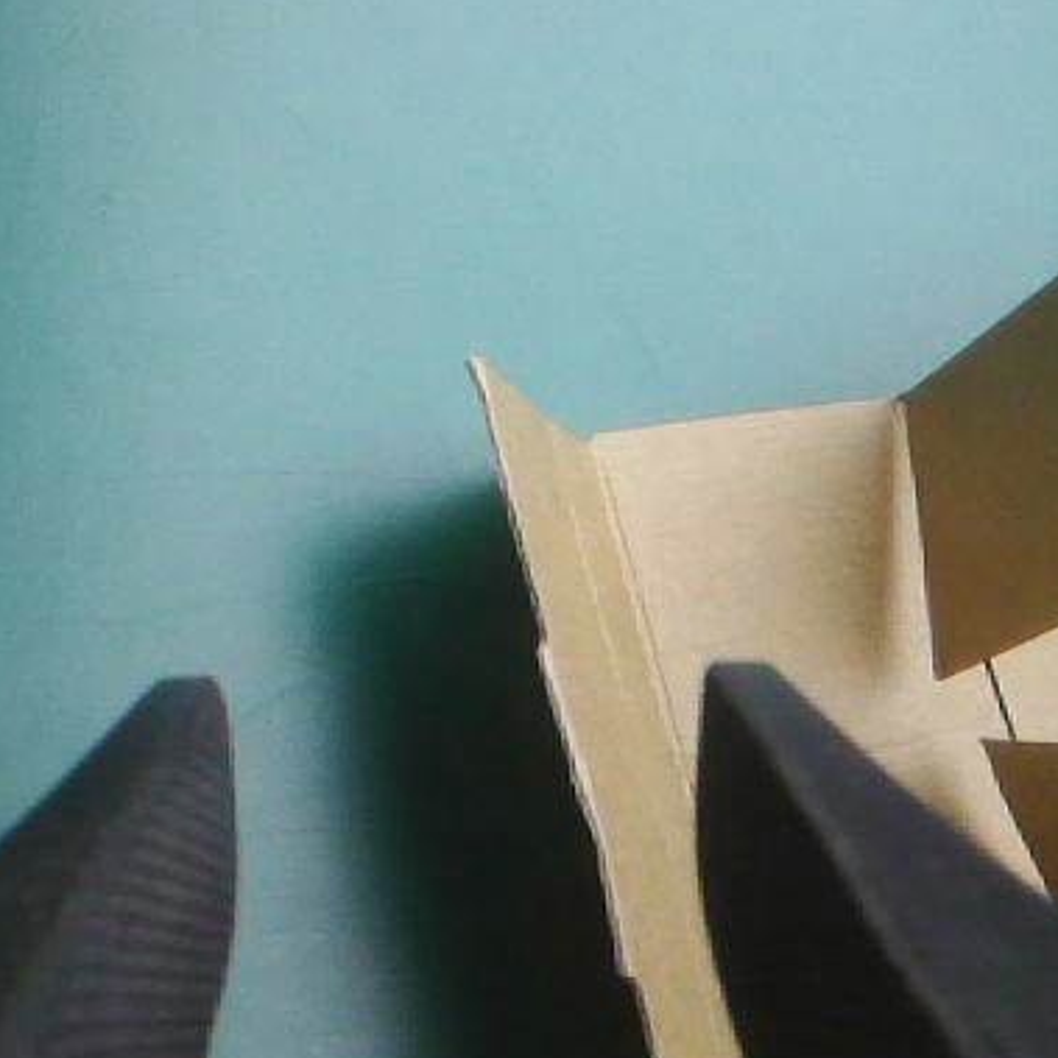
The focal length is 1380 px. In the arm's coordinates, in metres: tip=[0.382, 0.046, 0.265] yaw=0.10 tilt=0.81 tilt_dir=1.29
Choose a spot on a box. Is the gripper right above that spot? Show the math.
Box: pixel (1042, 556)
Where the gripper would land: (138, 884)
Error right in the picture ≈ 0.180 m
Error up in the picture ≈ 0.062 m
Picture right, in the arm's axes = (cos(yaw), sin(yaw)) = (cos(0.10), sin(0.10)) = (0.995, 0.100)
Picture up, in the arm's axes = (-sin(yaw), cos(yaw)) = (-0.100, 0.995)
Move = error right * picture right + error up * picture up = 0.180 * (0.995, 0.100) + 0.062 * (-0.100, 0.995) = (0.173, 0.080) m
Goal = tip + move = (0.382, 0.046) + (0.173, 0.080) = (0.555, 0.126) m
Length of the move = sqrt(0.173^2 + 0.080^2) = 0.191 m
Lined up (within 0.02 m)? 0.191 >= 0.02, so no
